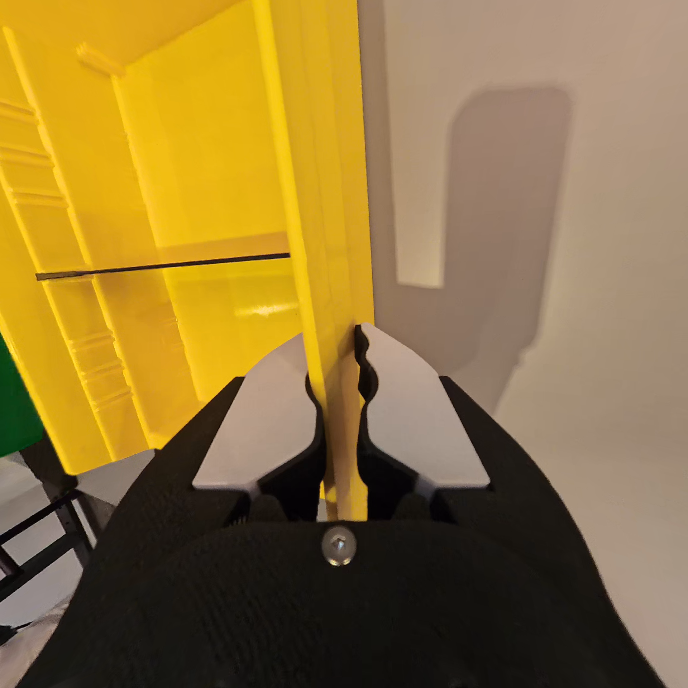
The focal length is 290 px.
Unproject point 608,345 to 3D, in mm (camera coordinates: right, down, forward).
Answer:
(129, 1, 141)

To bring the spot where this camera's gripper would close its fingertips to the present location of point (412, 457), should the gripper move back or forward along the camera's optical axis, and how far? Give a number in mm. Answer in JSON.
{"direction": "back", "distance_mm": 76}

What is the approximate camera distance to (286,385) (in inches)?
3.63

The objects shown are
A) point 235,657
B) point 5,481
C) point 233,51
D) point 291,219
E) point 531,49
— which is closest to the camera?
point 235,657

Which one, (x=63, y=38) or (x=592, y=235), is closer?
(x=592, y=235)

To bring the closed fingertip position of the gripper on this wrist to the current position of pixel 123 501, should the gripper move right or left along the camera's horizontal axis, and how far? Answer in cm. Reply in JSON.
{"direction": "left", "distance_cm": 4.5}

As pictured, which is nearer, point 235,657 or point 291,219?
point 235,657

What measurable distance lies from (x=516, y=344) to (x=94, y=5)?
290mm

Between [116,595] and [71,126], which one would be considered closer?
[116,595]

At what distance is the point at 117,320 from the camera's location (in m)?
0.204

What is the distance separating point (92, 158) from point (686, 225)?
0.317 meters

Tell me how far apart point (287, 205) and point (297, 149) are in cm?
1.5

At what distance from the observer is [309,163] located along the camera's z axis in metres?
0.087

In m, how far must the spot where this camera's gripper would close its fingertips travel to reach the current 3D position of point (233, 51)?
0.163

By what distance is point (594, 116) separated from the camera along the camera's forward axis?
11.9cm

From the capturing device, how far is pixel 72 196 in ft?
0.587

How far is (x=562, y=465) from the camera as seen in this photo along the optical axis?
0.168 m

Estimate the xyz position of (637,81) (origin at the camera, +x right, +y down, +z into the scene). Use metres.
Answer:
(0.113, -0.101, 0.111)

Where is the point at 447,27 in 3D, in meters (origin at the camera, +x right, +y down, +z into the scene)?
(0.046, -0.140, 0.128)

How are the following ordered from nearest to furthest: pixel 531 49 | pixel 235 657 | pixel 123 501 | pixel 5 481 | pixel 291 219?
pixel 235 657, pixel 123 501, pixel 291 219, pixel 531 49, pixel 5 481

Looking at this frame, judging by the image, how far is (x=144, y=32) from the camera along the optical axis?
0.540ft

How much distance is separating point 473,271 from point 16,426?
0.474 meters

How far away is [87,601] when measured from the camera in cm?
4.7

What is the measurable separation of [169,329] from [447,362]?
0.694 ft

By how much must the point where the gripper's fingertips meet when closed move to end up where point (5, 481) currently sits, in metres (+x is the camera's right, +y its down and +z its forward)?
(-2.469, 1.006, 1.960)

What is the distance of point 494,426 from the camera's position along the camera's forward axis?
0.256ft

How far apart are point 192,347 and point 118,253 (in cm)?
8.3
